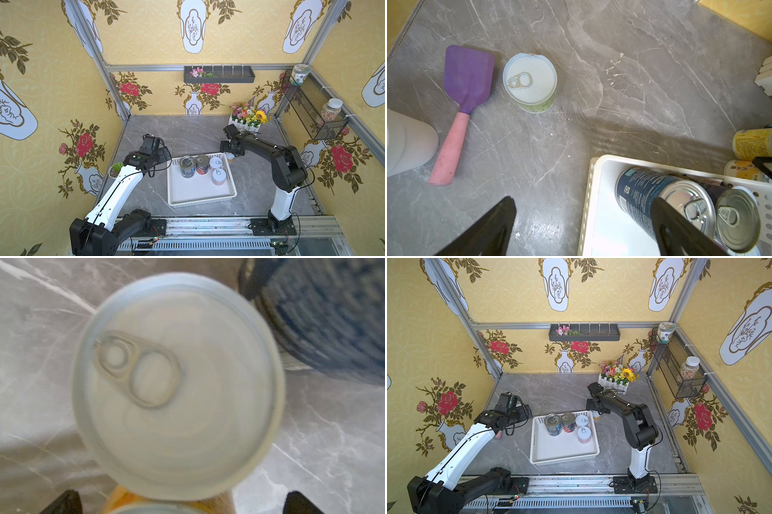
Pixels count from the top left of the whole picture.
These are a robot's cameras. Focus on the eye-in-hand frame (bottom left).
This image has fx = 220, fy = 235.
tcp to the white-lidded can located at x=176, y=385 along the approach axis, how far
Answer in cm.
about 0.5 cm
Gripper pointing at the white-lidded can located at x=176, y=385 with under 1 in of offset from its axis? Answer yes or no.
no
